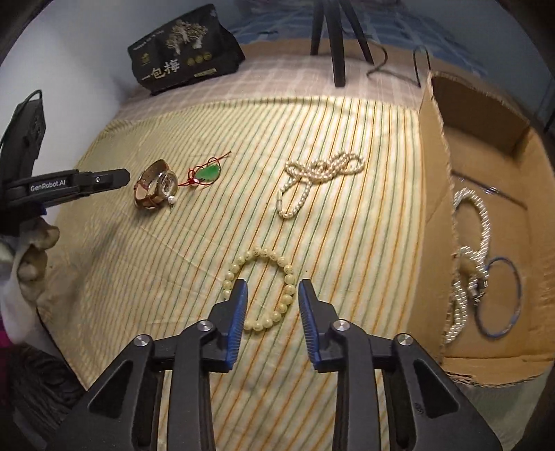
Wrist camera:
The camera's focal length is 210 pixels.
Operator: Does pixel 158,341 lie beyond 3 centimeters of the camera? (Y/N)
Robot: Y
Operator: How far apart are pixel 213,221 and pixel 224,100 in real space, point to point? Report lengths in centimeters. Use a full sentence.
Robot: A straight line from pixel 213,221 to pixel 224,100 would be 19.4 centimeters long.
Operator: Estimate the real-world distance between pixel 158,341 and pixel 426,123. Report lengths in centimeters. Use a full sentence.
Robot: The vector from pixel 158,341 to pixel 426,123 has a length of 24.6 centimeters.
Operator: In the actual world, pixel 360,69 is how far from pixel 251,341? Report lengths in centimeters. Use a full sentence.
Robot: The vector from pixel 360,69 to pixel 251,341 has a length of 37.6 centimeters.
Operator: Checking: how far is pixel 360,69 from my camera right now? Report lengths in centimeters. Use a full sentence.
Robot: The z-distance from the camera to pixel 360,69 is 24.0 centimeters.
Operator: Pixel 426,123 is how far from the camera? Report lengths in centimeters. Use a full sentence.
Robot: The distance from the camera to pixel 426,123 is 14.1 centimeters.
